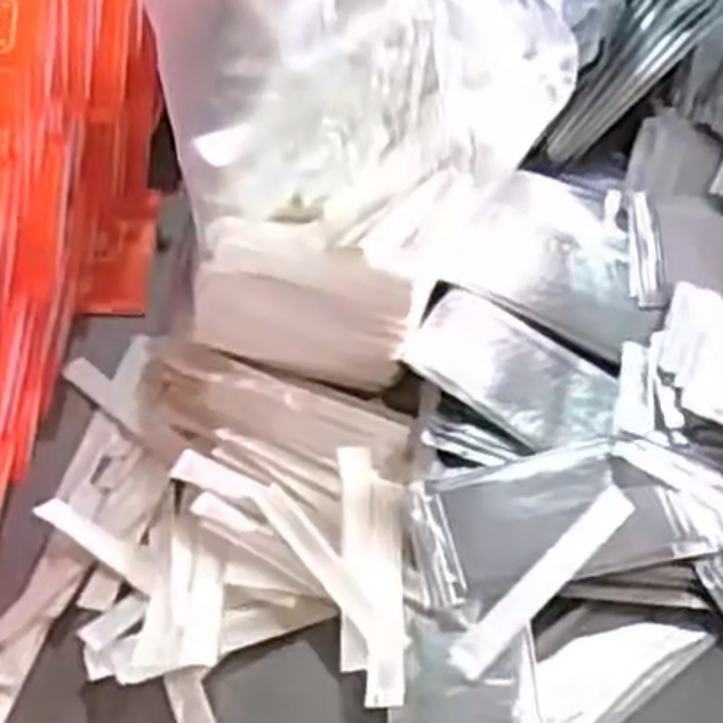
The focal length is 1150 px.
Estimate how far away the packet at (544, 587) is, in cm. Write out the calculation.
Edge pixels: (627, 497), (457, 671)
Real size ≈ 9.5 cm
Size in pixels = √((627 − 457)² + (671 − 497)²) = 243 px
Depth = focal length × real size / size in pixels = 1150 × 9.5 / 243 = 45.0 cm
